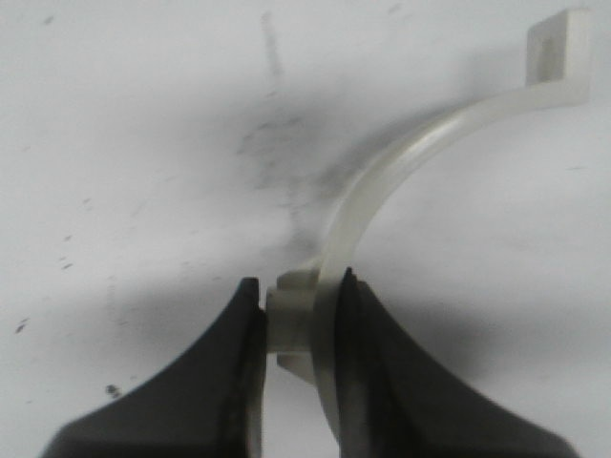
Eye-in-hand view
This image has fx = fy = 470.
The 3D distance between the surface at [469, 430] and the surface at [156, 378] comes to 48 mm.
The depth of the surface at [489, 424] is 65 mm.
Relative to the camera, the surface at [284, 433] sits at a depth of 162 mm.
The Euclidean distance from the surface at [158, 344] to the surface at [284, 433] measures 53 mm.
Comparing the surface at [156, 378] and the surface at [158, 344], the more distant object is the surface at [158, 344].
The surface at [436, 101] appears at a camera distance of 151 mm.
